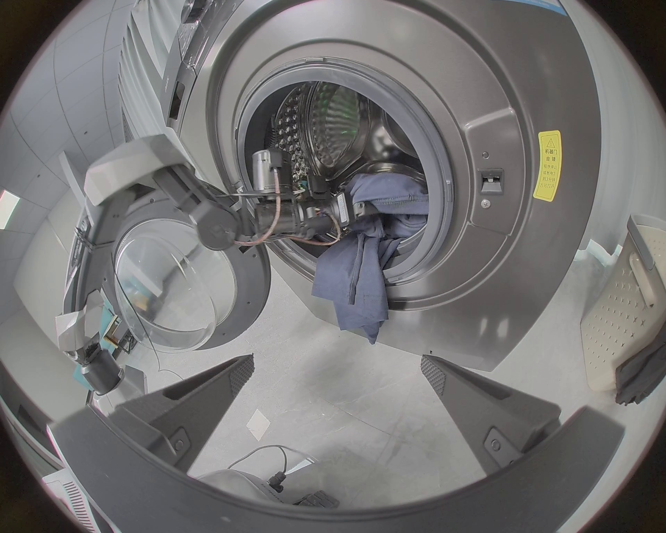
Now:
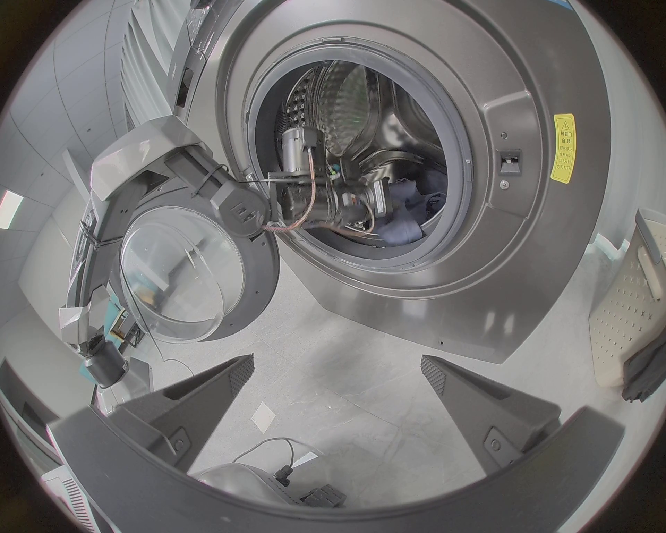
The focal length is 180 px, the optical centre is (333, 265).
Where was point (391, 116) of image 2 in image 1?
[381, 128]
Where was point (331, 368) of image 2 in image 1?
[323, 376]
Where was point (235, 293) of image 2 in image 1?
[226, 304]
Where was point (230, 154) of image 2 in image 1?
[221, 166]
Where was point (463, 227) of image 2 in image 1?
[445, 244]
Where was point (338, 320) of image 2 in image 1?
[330, 328]
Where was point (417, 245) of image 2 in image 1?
[401, 260]
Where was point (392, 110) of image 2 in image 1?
[381, 122]
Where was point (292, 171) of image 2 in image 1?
moved
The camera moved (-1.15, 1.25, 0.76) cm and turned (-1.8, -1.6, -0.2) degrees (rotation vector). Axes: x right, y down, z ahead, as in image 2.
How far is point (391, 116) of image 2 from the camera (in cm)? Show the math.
In image 1: (381, 128)
Lens distortion: too large to triangulate
Depth ≈ 32.1 cm
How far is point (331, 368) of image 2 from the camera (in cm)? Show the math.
In image 1: (323, 376)
Lens distortion: too large to triangulate
Depth ≈ 51.7 cm
